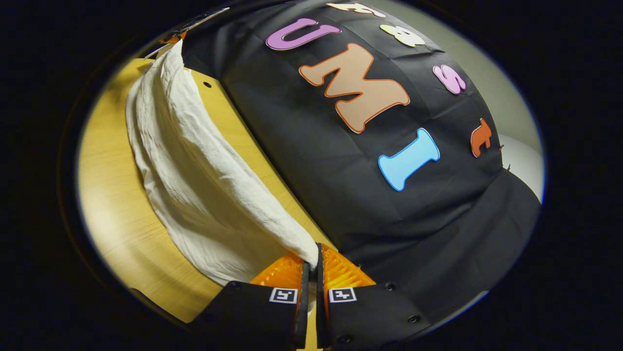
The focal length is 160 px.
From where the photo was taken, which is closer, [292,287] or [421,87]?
[292,287]

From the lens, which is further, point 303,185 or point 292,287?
point 303,185

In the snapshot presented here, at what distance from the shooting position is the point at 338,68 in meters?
0.464

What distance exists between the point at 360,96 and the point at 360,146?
23.0cm

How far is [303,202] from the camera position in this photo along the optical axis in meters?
0.628

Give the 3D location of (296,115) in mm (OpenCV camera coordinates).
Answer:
(-67, -292, 581)

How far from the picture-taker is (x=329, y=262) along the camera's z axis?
10.0 centimetres

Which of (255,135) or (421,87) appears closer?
(421,87)

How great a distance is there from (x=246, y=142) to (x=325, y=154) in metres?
0.317

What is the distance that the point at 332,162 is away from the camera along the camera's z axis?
56.8 cm

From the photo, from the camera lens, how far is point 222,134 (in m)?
0.446

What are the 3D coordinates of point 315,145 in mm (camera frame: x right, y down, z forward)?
(9, -146, 569)

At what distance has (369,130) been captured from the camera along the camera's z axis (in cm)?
54.6

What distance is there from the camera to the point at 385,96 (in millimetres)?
470

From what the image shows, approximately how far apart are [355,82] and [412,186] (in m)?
0.525

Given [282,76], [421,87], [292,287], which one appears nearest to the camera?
[292,287]

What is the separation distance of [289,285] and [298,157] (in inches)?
21.20

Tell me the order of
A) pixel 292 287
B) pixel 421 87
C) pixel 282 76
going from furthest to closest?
pixel 282 76, pixel 421 87, pixel 292 287

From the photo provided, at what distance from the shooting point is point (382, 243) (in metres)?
0.613

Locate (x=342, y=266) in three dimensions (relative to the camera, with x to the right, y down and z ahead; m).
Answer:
(0.021, 0.069, 0.092)

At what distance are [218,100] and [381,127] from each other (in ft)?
2.390

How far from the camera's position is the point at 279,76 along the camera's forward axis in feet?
1.724

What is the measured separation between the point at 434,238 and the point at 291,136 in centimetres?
85.9
